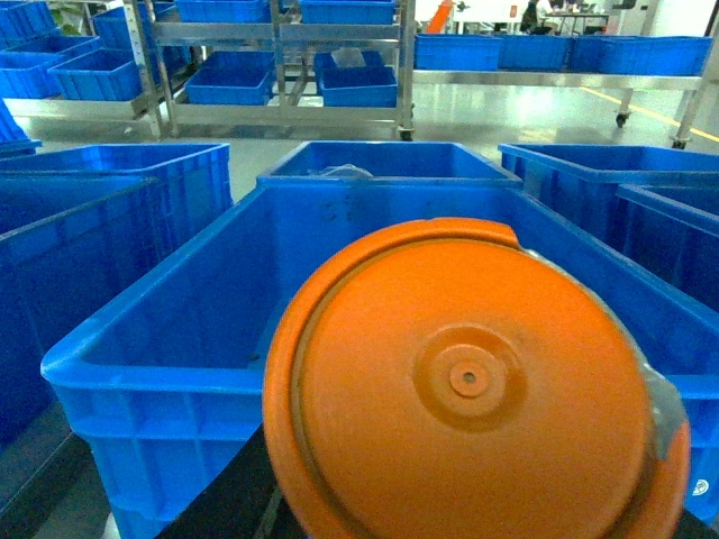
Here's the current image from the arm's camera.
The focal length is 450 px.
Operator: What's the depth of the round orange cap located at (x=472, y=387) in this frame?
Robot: It's 71 mm away.
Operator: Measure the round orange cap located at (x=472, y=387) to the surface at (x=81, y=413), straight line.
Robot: Around 187 mm.
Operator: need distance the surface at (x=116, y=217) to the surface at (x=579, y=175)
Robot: Just about 596 mm.
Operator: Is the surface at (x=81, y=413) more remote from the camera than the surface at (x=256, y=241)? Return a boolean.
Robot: False
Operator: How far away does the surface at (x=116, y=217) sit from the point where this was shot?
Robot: Roughly 500 mm.
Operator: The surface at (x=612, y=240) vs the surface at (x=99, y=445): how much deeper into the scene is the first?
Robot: Estimated 415 mm.
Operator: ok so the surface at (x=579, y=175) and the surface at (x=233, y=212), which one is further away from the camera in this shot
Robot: The surface at (x=579, y=175).
